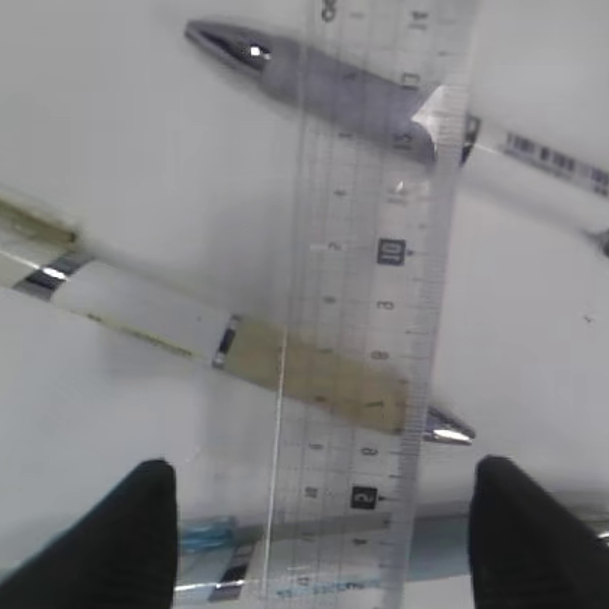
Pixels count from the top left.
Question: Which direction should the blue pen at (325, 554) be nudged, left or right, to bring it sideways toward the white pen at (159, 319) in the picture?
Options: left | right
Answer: left

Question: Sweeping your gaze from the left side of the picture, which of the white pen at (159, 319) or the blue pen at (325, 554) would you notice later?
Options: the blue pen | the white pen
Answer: the blue pen

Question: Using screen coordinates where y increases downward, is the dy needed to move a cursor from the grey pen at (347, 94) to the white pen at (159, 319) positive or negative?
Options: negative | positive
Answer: positive

